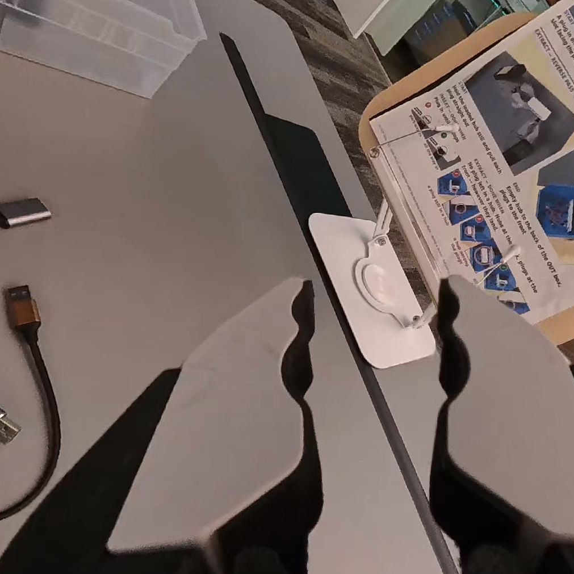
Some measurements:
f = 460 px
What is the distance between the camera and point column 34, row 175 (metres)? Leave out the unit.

0.424

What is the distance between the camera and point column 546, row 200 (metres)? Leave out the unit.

0.412

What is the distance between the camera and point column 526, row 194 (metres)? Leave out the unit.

0.423

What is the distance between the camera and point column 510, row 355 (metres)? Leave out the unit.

0.087

